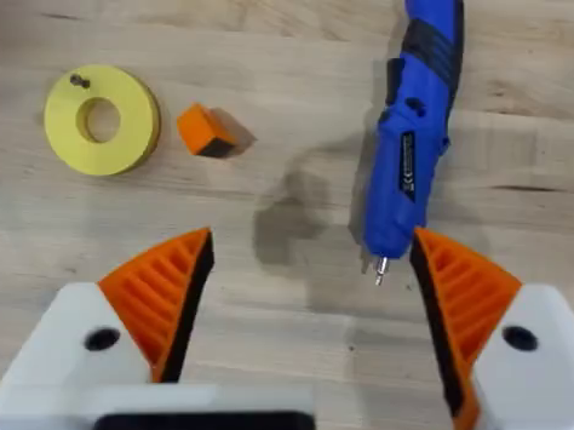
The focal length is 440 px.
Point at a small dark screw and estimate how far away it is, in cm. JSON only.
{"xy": [84, 82], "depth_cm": 35.4}
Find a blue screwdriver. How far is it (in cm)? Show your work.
Pixel: (420, 121)
Opposite edges: (375, 134), (446, 147)
Size in the image = sqrt((446 - 375)^2 + (147 - 134)^2) = 72 px
True size: about 5.4 cm
Distance from the camera = focal length * true size / size in the image = 440 * 5.4 / 72 = 33.0 cm
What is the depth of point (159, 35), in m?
0.37
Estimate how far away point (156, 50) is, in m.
0.37
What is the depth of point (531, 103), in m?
0.36
